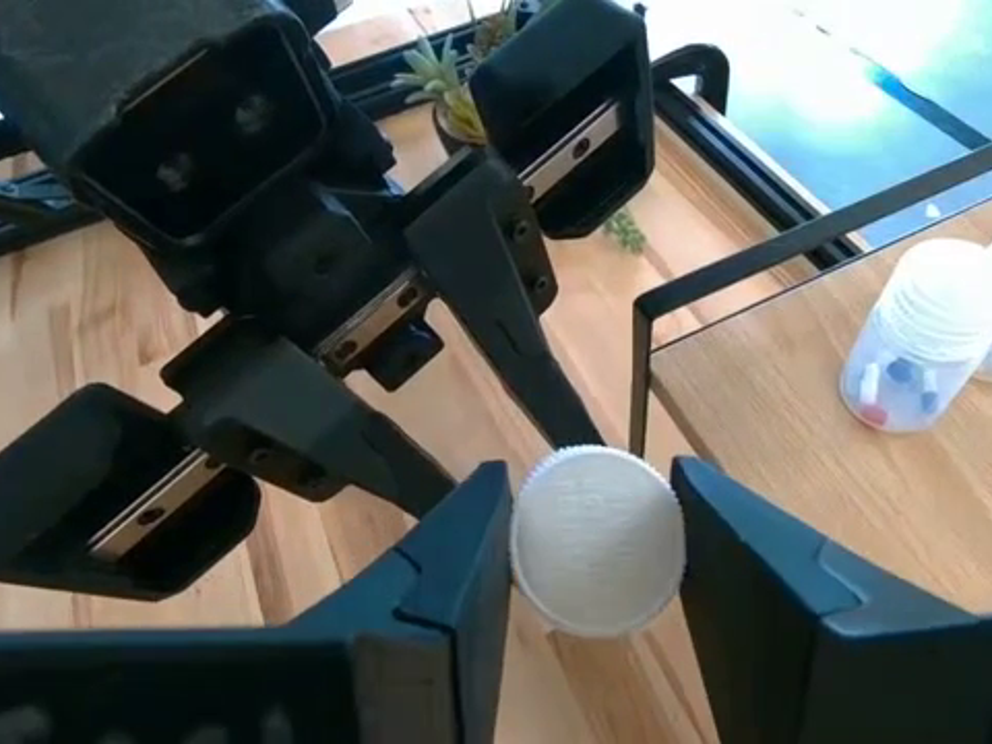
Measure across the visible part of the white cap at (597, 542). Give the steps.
True size ≈ 2.6 cm
Opposite edges: (597, 447), (597, 635)
Size in the image = 635 − 447 = 188 px
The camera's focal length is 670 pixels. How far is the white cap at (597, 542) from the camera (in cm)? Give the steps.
Distance = focal length × true size / size in the image = 670 × 2.6 / 188 = 9.3 cm
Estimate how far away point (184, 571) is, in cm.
17.5
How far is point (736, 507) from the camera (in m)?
0.09
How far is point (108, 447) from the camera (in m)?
0.15
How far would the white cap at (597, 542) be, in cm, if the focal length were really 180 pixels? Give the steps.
Distance = focal length × true size / size in the image = 180 × 2.6 / 188 = 2.5 cm
